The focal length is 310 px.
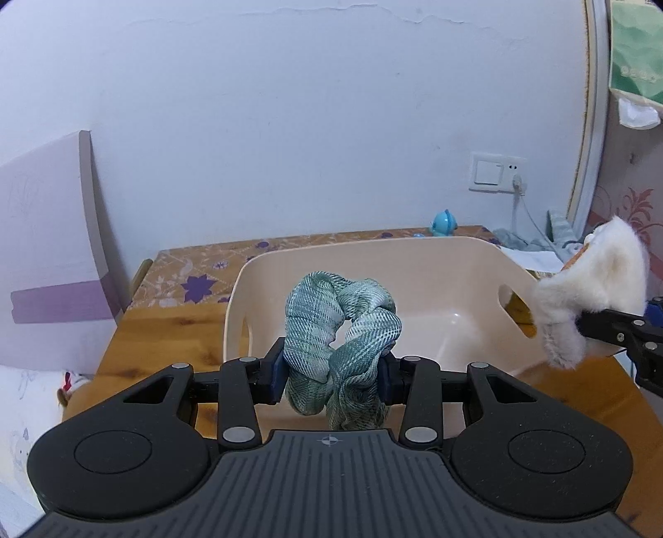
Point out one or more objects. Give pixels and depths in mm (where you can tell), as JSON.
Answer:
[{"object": "round wooden table", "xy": [166, 331], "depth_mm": 390}, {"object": "beige plastic bin", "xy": [431, 265], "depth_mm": 371}, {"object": "lilac board", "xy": [50, 248]}, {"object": "green plaid scrunchie", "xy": [340, 327]}]

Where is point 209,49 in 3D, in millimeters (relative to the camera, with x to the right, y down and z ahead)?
(-211, -387, 405)

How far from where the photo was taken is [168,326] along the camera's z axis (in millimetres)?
400

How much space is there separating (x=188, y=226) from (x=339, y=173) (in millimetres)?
320

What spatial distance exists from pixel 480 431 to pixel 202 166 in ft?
1.925

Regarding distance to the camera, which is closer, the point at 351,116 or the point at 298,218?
the point at 351,116

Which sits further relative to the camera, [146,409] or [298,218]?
[298,218]

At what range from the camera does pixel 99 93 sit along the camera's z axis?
39.0cm

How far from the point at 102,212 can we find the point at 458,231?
2.564 feet

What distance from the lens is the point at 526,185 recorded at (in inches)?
25.51

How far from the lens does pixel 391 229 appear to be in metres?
0.655

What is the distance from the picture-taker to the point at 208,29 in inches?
15.10

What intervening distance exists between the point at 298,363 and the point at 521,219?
2.616 feet

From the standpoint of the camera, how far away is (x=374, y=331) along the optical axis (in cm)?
11.9

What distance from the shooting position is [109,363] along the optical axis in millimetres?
329

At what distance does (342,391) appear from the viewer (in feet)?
0.370

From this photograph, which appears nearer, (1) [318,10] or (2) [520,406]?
(2) [520,406]

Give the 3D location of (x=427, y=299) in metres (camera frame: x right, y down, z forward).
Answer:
(0.129, 0.038, 0.395)
